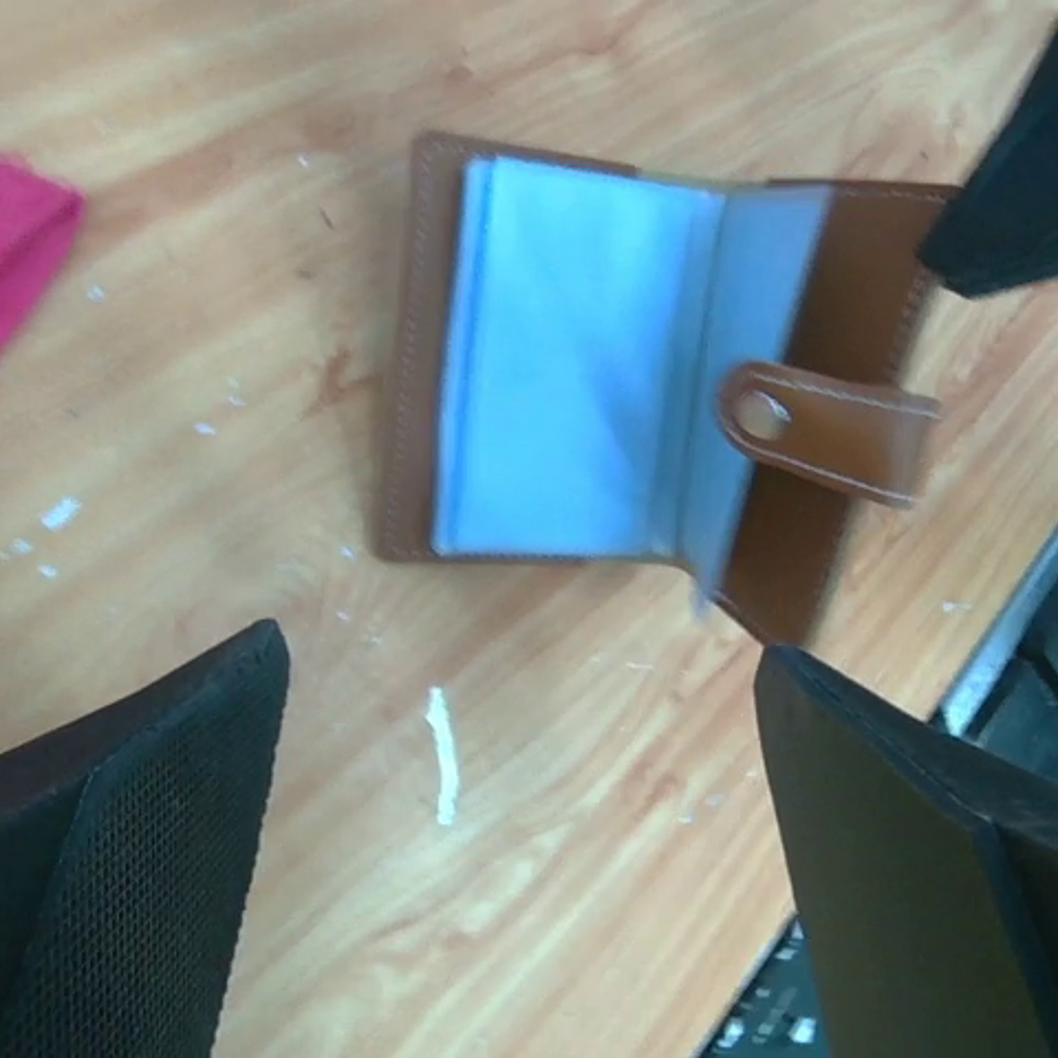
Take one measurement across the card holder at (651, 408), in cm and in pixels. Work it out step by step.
Physical size ~ 12.0 cm
Opposite edges: (391, 363), (932, 422)
Apparent size = sqrt((932 - 391)**2 + (422 - 363)**2) = 544 px
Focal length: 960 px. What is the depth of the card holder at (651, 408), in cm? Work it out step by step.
Distance from the camera = focal length * physical size / apparent size = 960 * 12.0 / 544 = 21.2 cm
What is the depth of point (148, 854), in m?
0.10
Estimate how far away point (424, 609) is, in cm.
24.8
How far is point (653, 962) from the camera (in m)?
0.26
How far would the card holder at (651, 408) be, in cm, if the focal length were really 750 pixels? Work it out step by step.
Distance from the camera = focal length * physical size / apparent size = 750 * 12.0 / 544 = 16.5 cm
